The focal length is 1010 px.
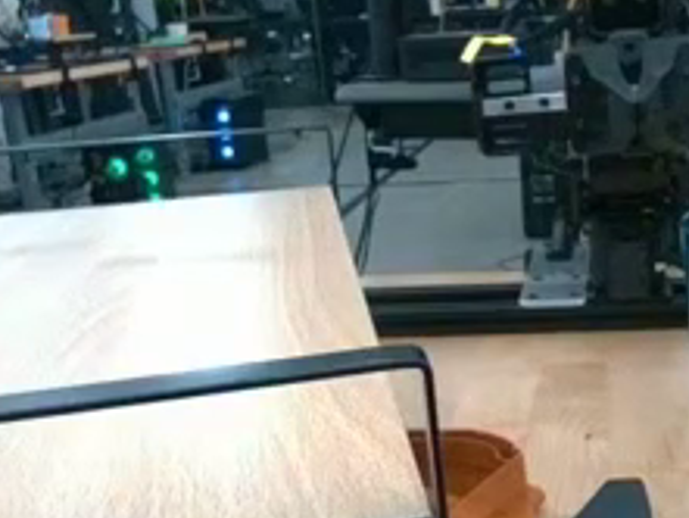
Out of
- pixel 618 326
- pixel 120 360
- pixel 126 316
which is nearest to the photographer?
pixel 120 360

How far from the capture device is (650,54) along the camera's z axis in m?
0.54

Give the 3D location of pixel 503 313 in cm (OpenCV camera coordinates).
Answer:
(12.3, 4.1, 77.4)

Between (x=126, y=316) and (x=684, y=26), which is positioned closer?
(x=126, y=316)

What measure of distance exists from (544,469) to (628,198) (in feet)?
0.90

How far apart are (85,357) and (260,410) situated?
0.09 meters

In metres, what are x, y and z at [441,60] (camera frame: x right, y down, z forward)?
(0.120, -0.234, 1.230)

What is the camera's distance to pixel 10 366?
330 millimetres

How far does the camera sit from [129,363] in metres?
0.32

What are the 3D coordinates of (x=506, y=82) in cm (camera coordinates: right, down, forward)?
(9.5, -10.2, 58.8)

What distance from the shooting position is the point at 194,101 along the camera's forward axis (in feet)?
14.99

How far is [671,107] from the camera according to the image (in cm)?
53.6

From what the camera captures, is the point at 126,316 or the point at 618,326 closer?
the point at 126,316

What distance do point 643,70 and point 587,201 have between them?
21.7 cm

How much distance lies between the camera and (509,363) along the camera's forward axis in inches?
27.58

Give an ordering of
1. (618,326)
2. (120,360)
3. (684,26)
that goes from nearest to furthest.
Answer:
1. (120,360)
2. (684,26)
3. (618,326)

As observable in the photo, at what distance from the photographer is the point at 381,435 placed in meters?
0.24

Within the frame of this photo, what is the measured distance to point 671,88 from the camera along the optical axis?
21.06 inches

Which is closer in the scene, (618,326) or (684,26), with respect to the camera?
(684,26)

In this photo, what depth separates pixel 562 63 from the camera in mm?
561

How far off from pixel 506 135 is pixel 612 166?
6.29 inches

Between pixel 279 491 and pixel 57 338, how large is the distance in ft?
0.51

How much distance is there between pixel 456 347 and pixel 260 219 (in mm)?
287
